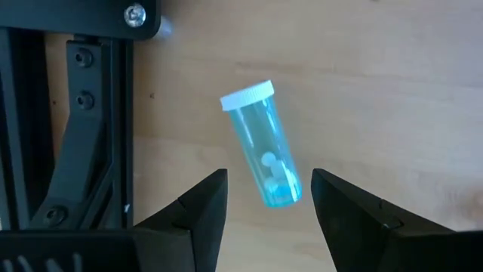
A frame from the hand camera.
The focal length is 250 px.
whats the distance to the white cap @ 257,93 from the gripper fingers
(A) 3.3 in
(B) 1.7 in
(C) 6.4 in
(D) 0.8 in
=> B
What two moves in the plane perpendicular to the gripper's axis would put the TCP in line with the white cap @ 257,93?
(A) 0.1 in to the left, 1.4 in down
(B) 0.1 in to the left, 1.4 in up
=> B
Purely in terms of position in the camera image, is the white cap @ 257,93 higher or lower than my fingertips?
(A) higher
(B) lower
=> A
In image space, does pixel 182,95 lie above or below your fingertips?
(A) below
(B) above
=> B
